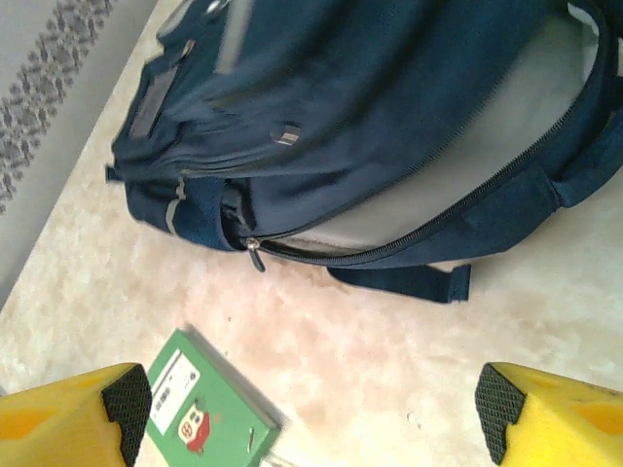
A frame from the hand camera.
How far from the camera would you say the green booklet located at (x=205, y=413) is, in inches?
13.0 in from the camera.
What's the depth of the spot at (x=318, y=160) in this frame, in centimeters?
The spot at (x=318, y=160) sits about 21.3 cm away.
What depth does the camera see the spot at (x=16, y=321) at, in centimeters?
It's 55.1 cm away.
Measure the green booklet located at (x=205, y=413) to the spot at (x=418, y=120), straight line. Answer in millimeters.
Roughly 292 mm.
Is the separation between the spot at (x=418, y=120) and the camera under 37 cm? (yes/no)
Yes
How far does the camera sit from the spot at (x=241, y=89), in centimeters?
19.4 cm.
